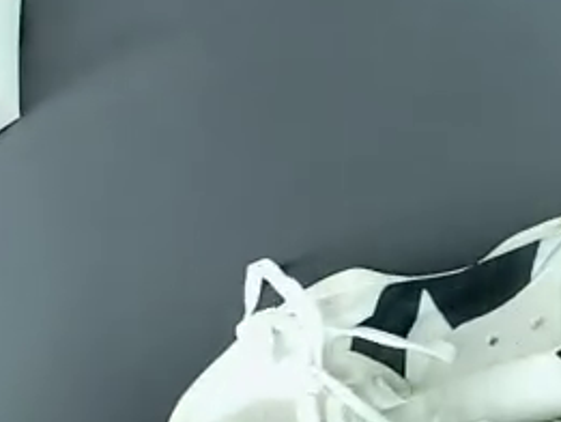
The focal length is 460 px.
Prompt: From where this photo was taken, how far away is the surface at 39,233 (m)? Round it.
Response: 0.27 m

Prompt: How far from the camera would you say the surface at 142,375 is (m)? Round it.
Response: 0.24 m

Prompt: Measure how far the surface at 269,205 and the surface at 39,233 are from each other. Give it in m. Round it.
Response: 0.16 m

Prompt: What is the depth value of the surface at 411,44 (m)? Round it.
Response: 0.26 m

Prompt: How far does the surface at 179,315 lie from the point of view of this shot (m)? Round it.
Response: 0.25 m

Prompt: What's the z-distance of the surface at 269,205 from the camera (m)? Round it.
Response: 0.25 m

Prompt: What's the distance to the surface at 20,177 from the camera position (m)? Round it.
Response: 0.28 m

